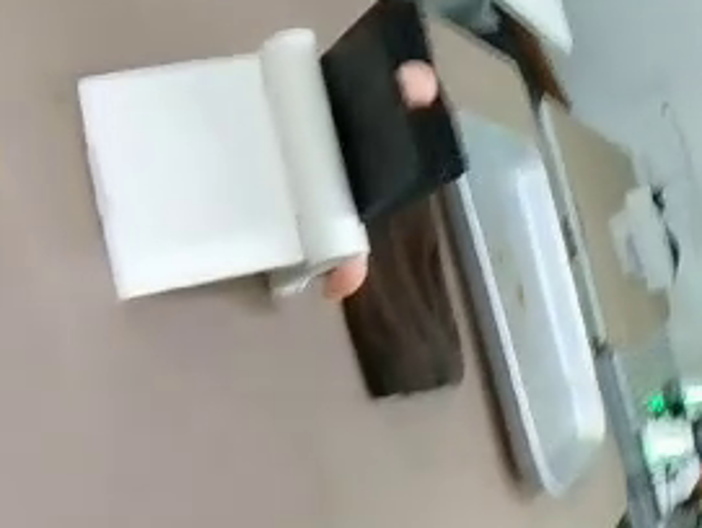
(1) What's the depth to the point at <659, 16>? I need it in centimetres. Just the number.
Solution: 370.8
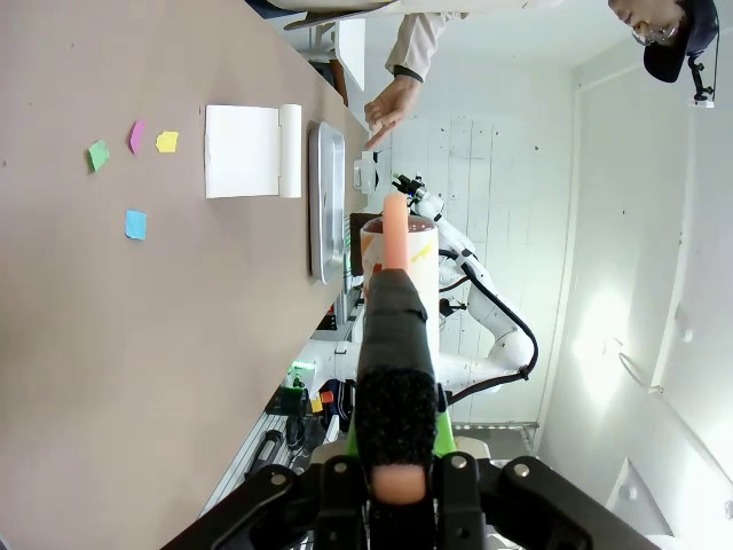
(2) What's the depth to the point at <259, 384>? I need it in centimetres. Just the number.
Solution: 59.9
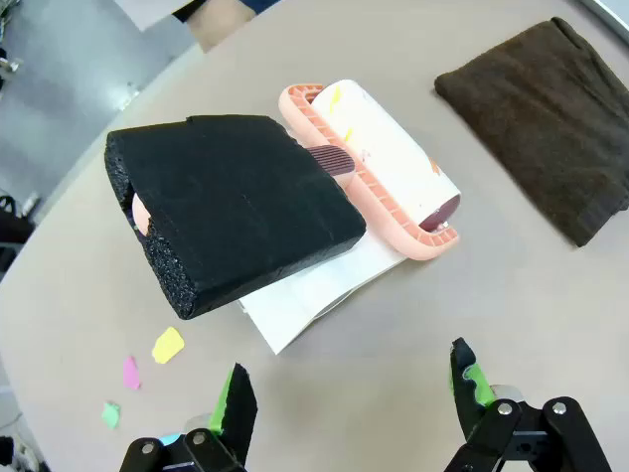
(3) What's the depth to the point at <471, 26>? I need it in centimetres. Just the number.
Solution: 26.4
